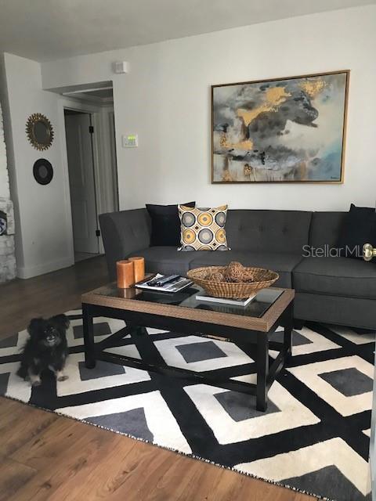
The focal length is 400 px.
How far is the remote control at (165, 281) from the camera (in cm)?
236.9
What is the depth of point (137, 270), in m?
2.398
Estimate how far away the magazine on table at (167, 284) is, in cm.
233.4
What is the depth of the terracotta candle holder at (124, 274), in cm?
232.2
